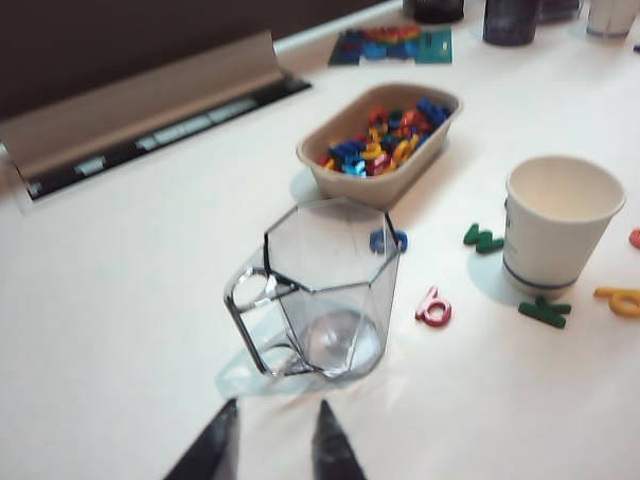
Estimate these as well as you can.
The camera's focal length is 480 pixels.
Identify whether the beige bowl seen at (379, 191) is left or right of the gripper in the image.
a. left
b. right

b.

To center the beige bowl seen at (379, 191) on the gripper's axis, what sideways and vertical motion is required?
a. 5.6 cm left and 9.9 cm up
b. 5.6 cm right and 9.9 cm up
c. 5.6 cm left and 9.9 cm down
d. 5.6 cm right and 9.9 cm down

d.

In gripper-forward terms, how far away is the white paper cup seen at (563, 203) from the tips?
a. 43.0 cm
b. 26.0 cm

b.

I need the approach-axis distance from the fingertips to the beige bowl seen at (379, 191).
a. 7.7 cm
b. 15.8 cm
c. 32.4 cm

c.

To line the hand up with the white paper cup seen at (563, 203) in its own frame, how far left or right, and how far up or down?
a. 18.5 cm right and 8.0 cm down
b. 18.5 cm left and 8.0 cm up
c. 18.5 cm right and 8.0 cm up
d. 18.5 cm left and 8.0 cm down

a.

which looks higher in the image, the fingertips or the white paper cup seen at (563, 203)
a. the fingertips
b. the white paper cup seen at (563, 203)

b.

